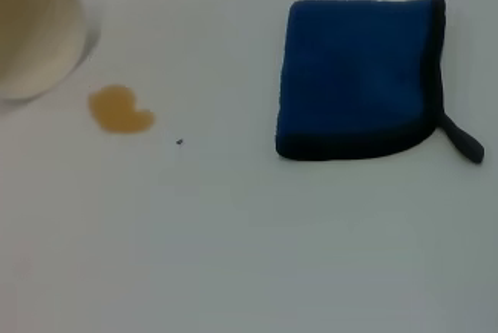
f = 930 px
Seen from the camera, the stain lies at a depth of 24.3 inches.
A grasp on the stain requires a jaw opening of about 1.2 inches.
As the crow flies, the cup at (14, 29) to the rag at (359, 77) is 9.2 inches.
